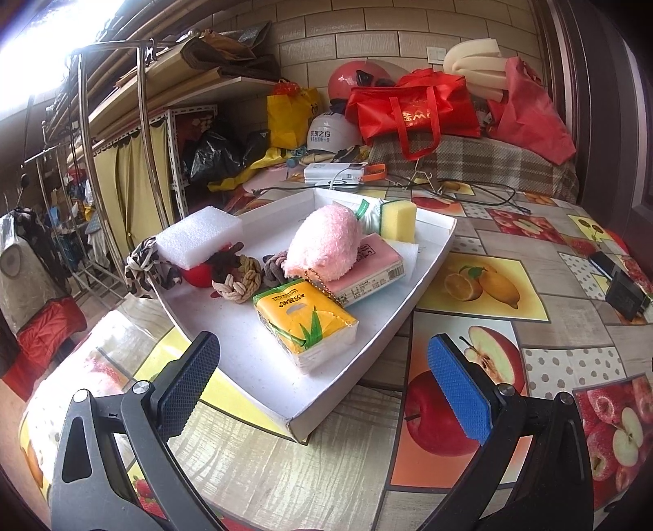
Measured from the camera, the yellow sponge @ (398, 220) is 0.27 m away.
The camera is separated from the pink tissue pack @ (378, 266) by 0.21 m.
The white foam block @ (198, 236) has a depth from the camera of 0.22 m.
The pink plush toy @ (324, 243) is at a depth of 0.18 m.
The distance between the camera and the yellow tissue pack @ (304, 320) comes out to 0.17 m.
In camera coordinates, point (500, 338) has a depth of 0.17 m.
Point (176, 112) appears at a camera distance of 0.74 m.
